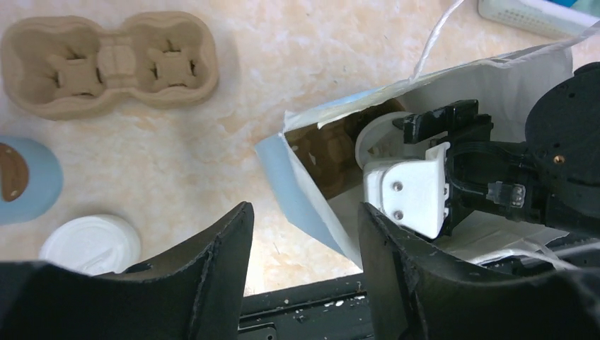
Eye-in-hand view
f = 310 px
Q: The surface at (365, 219) closer than the surface at (306, 314)? Answer yes or no.
A: Yes
Q: Tell me the distance from the camera to the surface at (124, 193).
A: 39.5 centimeters
Q: Of the surface at (233, 315) and the surface at (412, 123), which one is farther from the camera?
A: The surface at (412, 123)
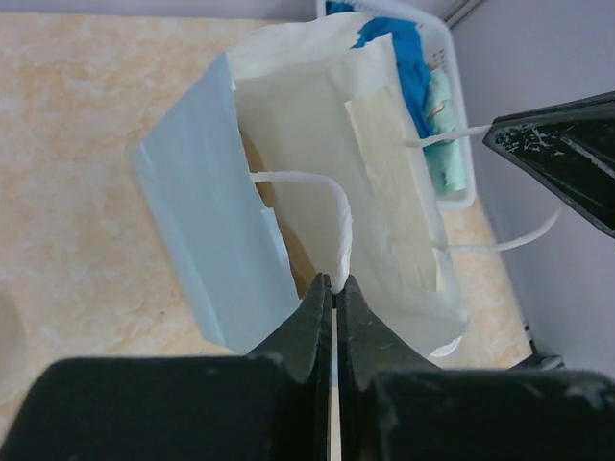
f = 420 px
Q: The surface at (426, 120) closer than the surface at (36, 421)? Answer yes or no.
A: No
Q: Tell me the distance from the camera to the surface at (474, 331).
A: 73.1 centimeters
Q: Of the surface at (316, 58) and the surface at (91, 436), which one is farther from the camera?
A: The surface at (316, 58)
